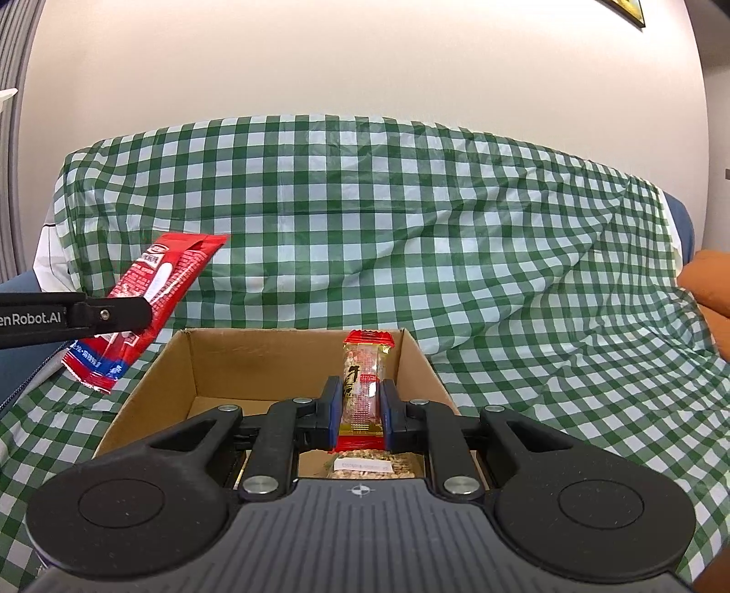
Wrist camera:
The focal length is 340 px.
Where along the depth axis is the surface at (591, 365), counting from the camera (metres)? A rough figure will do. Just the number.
0.57
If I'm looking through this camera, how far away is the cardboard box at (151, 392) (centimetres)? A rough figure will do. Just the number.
28
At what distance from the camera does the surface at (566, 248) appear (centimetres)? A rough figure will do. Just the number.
66
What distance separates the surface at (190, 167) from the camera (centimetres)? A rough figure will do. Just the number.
58
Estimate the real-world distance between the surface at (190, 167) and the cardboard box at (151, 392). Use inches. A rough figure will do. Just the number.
19
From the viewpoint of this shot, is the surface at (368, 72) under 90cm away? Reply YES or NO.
YES.
